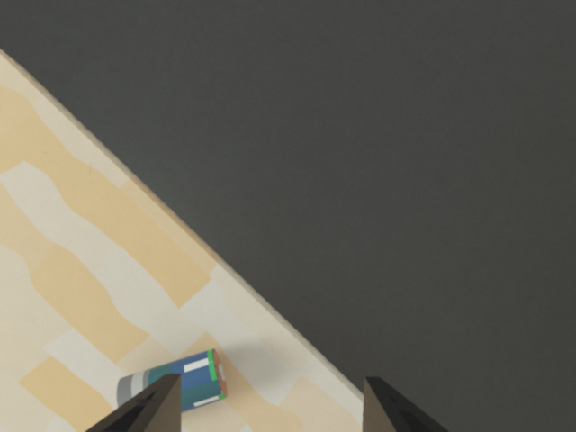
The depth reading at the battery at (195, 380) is 8.6 inches.
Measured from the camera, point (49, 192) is 9.8 inches away.
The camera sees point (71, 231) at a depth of 9.7 inches.
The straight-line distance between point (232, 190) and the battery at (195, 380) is 34.2 inches.
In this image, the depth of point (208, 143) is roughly 42.5 inches.
